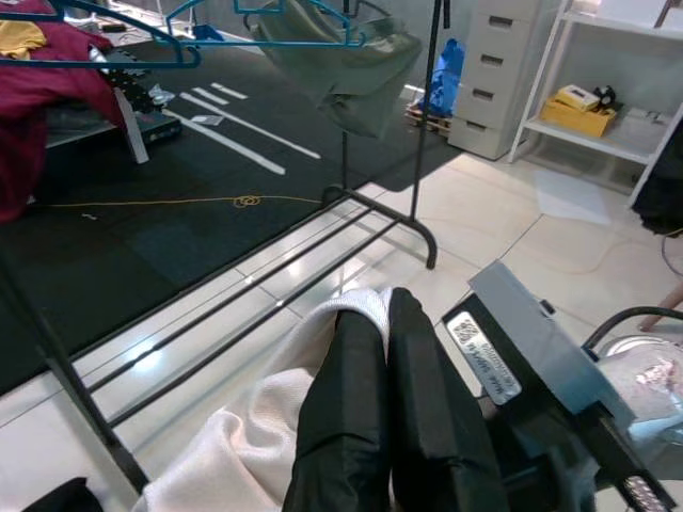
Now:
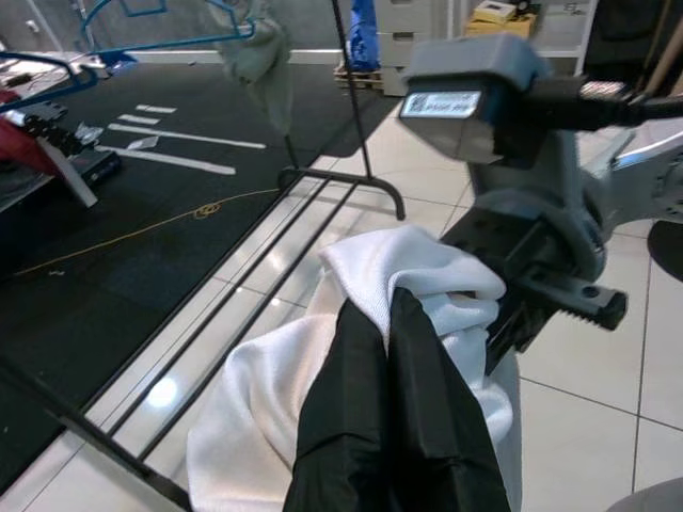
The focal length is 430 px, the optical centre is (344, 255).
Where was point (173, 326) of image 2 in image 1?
[181, 303]
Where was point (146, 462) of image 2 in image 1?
[115, 430]
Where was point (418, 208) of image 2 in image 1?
[450, 263]
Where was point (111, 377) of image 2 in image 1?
[108, 333]
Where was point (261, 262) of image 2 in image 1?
[284, 269]
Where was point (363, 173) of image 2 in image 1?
[407, 212]
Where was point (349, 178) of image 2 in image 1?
[392, 213]
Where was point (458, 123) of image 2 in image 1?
moved
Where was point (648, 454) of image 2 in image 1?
out of view
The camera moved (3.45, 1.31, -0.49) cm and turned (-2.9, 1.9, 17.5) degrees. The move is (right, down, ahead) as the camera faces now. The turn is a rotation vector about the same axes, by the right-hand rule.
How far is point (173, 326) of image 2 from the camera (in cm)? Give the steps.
Same point in image 1: (181, 303)
Lens distortion: small
With the camera's turn undone = (181, 303) rotated by (2.9, -1.9, -17.5) degrees = (185, 331)
Parallax in x = 185 - 173 = 12 px
Pixels from centre = 185 - 344 = -159 px
Depth = (focal length · move right - pixels from centre · move ahead) / parallax = (430 · 3.45 - (-159) · (-0.49)) / 12 = (1483.5 - 77.91) / 12 = 1405.59 / 12 = 117.1 cm
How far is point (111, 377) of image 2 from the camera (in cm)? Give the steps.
Same point in image 1: (108, 333)
Lens distortion: small
With the camera's turn undone = (108, 333) rotated by (2.9, -1.9, -17.5) degrees = (124, 382)
Parallax in x = 124 - 111 = 13 px
Pixels from centre = 124 - 344 = -220 px
Depth = (focal length · move right - pixels from centre · move ahead) / parallax = (430 · 3.45 - (-220) · (-0.49)) / 13 = (1483.5 - 107.8) / 13 = 1375.7 / 13 = 105.8 cm
